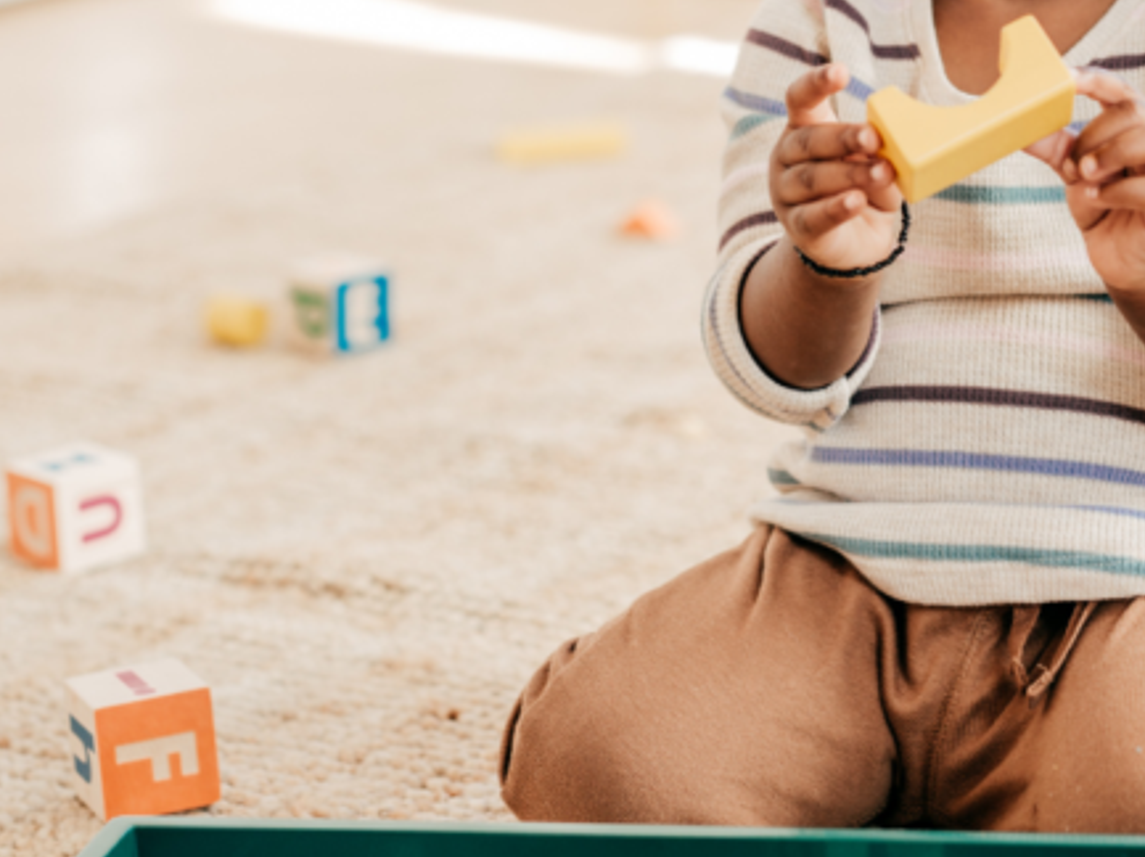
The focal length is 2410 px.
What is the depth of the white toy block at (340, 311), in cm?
135.3
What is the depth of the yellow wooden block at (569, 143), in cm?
175.8
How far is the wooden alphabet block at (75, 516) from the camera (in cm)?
107.5
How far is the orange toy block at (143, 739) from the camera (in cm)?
83.9
